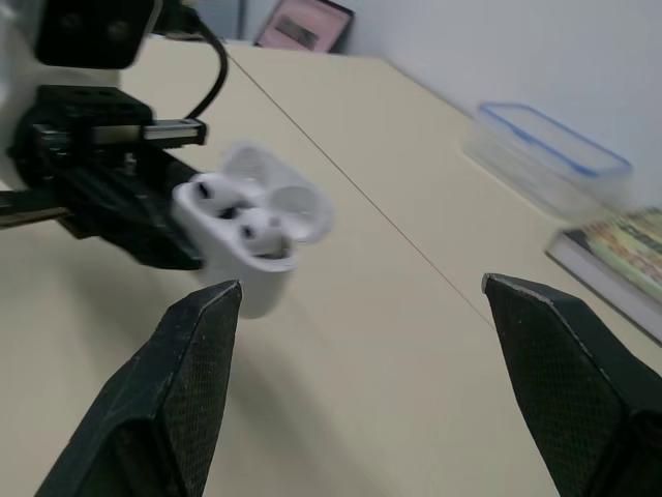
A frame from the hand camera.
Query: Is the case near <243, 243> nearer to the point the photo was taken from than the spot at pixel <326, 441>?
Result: yes
